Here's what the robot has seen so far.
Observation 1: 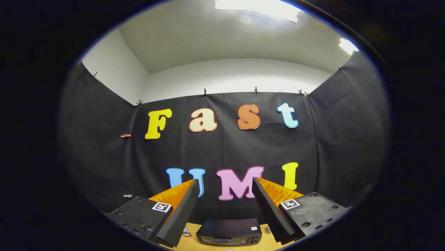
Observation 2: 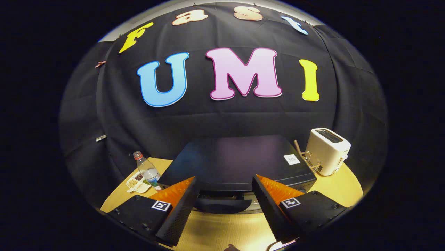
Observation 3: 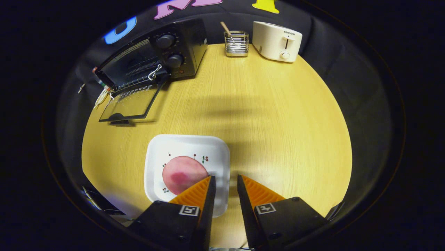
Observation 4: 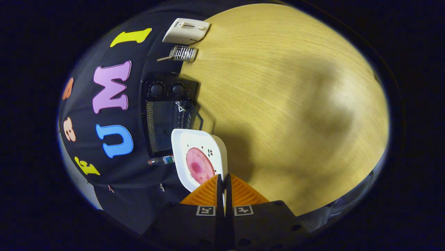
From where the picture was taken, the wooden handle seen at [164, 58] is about 317mm away.
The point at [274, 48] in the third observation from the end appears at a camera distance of 412mm.
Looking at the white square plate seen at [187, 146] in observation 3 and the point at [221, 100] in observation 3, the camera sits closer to the white square plate seen at [187, 146] in observation 3.
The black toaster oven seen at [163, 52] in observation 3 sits 158mm from the camera.
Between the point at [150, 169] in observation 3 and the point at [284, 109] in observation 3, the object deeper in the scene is the point at [284, 109] in observation 3.
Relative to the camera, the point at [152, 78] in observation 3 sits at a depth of 223mm.
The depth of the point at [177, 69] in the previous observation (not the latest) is 220mm.
